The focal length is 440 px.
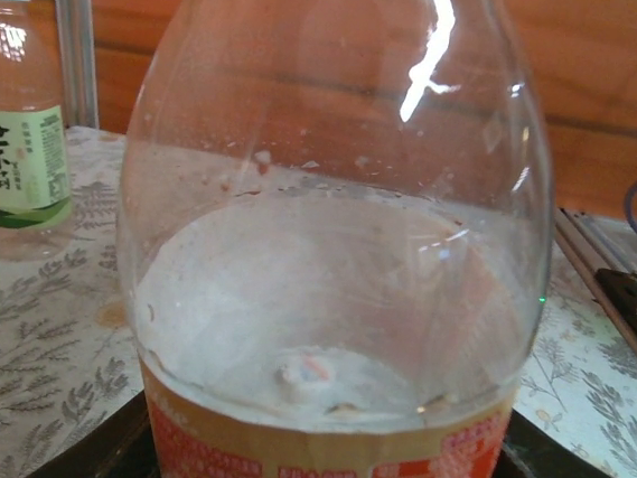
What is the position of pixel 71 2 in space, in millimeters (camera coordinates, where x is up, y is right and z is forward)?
(349, -366, 626)

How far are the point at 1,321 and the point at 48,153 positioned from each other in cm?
12.2

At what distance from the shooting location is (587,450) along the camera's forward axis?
256mm

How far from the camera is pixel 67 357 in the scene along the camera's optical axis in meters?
0.26

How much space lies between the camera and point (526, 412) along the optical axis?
10.85 inches

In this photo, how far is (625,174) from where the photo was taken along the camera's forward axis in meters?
0.62

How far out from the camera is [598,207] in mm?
648

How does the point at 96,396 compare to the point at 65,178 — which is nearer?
the point at 96,396

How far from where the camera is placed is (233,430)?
51mm

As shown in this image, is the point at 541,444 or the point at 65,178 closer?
the point at 541,444

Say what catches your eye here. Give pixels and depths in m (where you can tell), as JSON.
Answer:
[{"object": "clear red-label bottle", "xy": [328, 303]}, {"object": "tea bottle", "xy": [9, 113], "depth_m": 0.284}]

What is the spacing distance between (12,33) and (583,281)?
53.8 cm

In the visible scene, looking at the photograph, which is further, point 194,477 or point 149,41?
point 149,41

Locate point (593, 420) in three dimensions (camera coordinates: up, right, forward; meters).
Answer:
(-0.115, 0.174, 0.279)

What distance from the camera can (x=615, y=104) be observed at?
0.58m

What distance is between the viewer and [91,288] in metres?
0.32

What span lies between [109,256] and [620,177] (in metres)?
0.67

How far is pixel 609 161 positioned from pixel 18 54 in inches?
27.38
